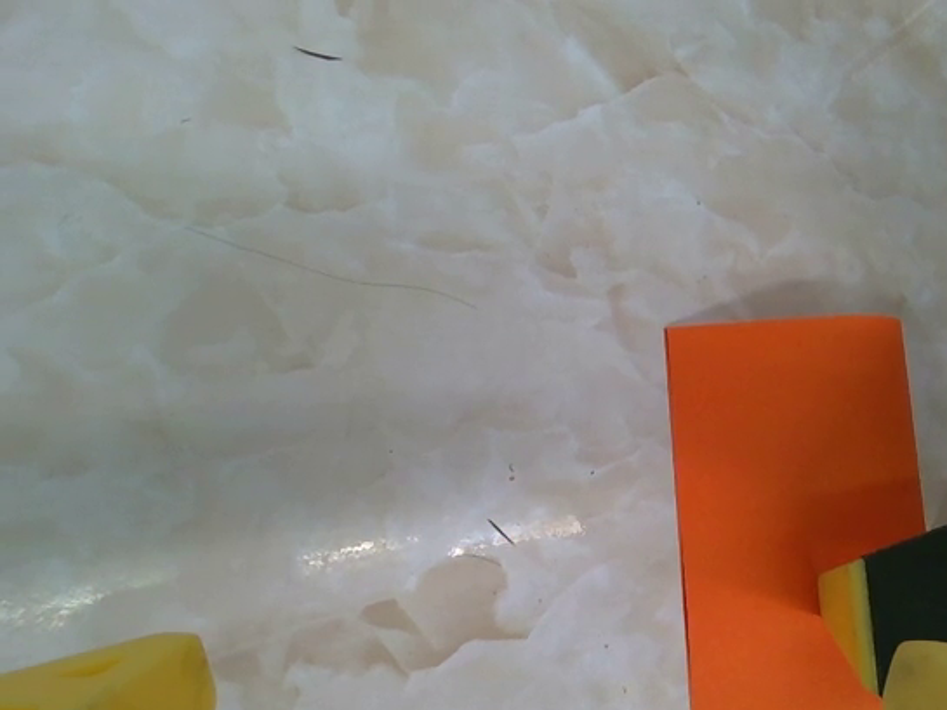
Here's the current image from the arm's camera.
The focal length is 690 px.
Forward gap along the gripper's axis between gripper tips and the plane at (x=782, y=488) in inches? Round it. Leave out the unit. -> 5
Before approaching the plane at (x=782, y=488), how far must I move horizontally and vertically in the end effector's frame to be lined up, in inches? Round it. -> right 3 and down 2
